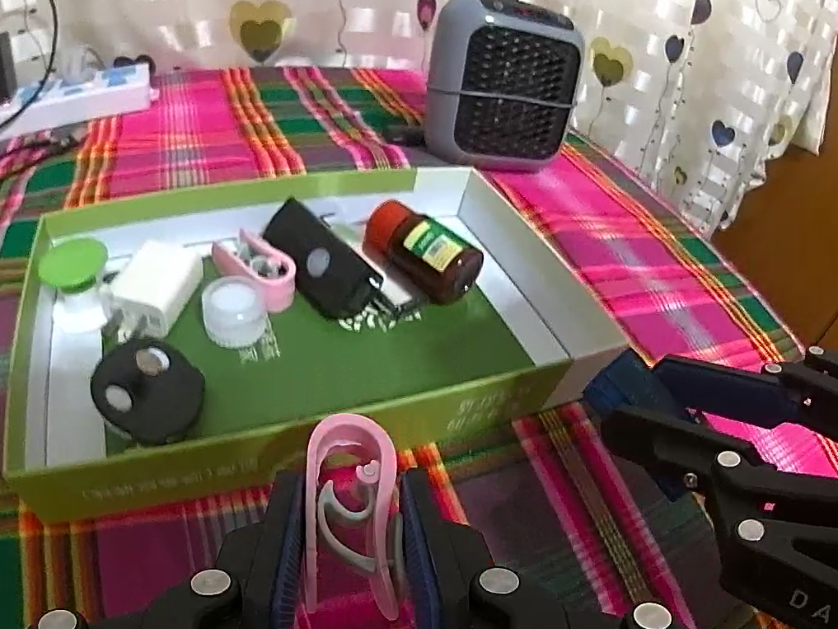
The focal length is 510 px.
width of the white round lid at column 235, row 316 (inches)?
1.0

